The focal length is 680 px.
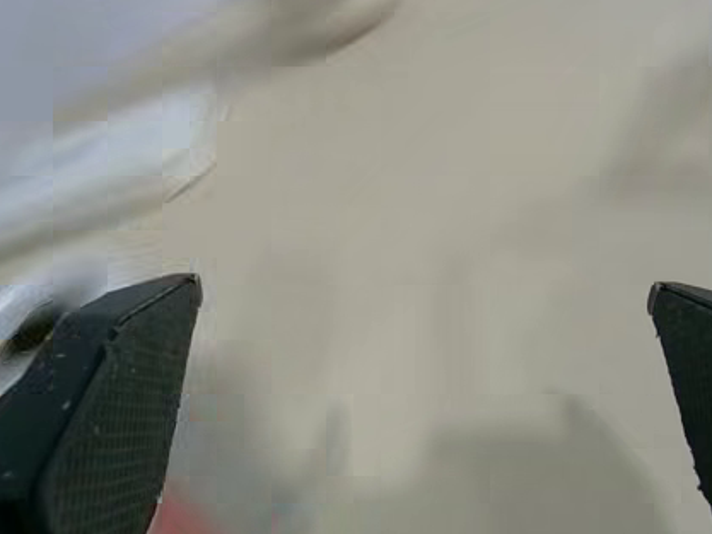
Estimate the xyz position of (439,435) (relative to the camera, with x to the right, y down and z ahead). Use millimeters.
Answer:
(28, 57, 225)

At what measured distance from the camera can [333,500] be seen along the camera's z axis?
22.4 cm

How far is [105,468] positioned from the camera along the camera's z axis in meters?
0.070

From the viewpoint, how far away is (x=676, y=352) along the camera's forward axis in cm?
9.6

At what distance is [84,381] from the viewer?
0.222 feet

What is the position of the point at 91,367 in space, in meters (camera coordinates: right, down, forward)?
(-0.027, 0.010, 0.069)

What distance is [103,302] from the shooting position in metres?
0.086

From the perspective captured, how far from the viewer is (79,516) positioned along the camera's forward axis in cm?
6.5

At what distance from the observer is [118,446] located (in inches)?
2.87

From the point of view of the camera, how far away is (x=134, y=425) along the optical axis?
77 millimetres

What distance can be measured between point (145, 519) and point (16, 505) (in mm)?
27

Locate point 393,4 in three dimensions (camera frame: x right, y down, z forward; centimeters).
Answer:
(2.8, -19.3, 49.1)

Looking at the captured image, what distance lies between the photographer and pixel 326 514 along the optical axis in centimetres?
22.2
